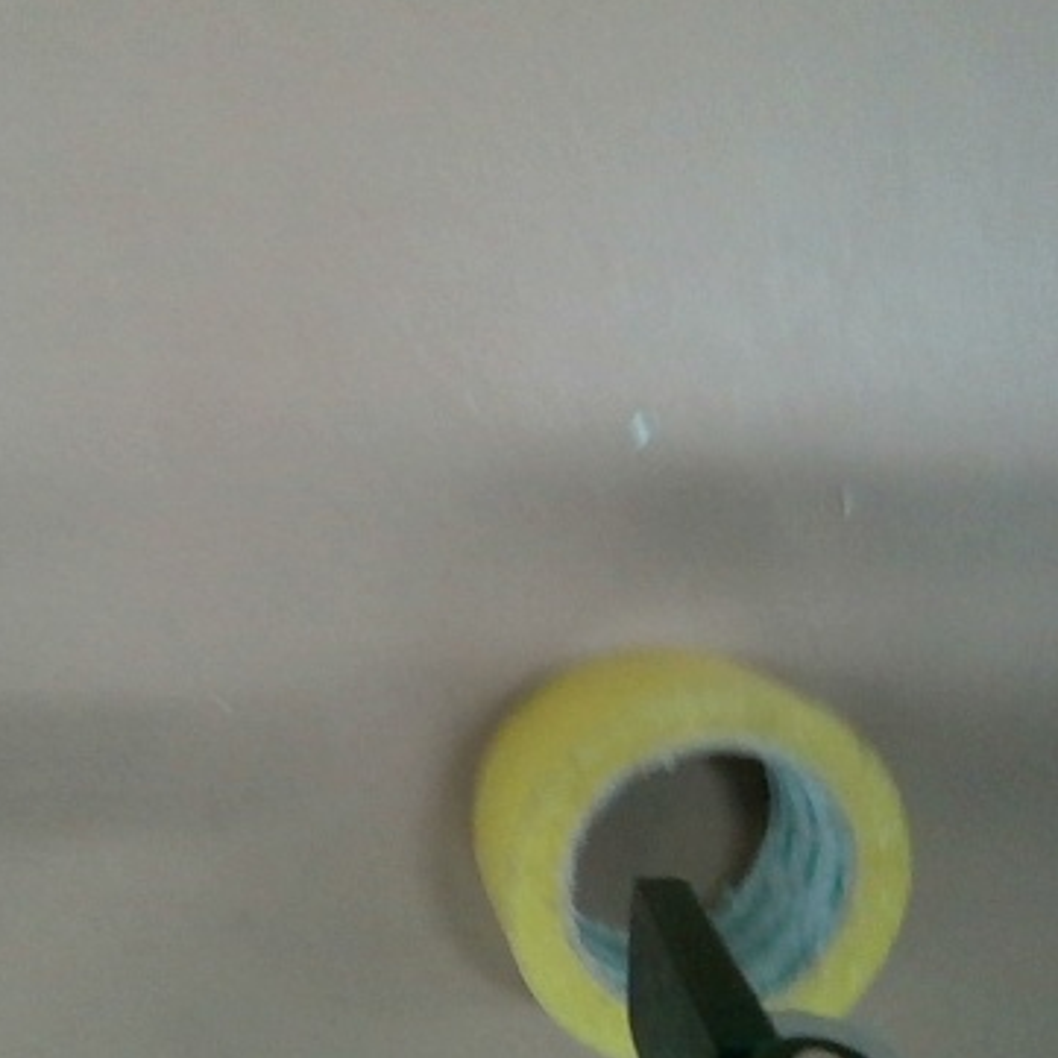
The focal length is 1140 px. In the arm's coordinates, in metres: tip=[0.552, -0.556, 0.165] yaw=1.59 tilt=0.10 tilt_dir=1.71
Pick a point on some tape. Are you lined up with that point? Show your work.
Tape: at (810, 918)
Spot straight below the gripper: (277, 684)
Gap right in the image ~ 0.145 m
Gap up in the image ~ -0.065 m
Image right, in the arm's axes = (cos(yaw), sin(yaw)) = (cos(1.59), sin(1.59)) = (-0.019, 1.000)
Image up, in the arm's axes = (-sin(yaw), cos(yaw)) = (-1.000, -0.019)
Move = gap right * image right + gap up * image up = 0.145 * (-0.019, 1.000) + (-0.065) * (-1.000, -0.019) = (0.062, 0.146) m
Goal = tip + move = (0.552, -0.556) + (0.062, 0.146) = (0.614, -0.410) m
Distance to move = sqrt(0.062**2 + 0.146**2) = 0.159 m
Lined up (within 0.02 m)? 0.159 >= 0.02, so no
